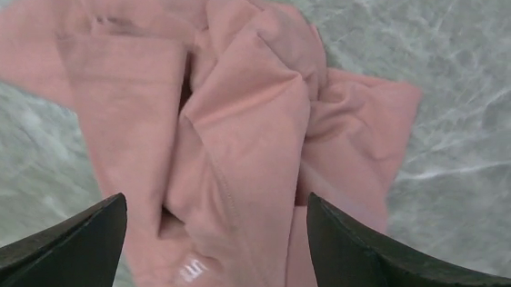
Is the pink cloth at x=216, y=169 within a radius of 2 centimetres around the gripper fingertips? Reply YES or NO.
NO
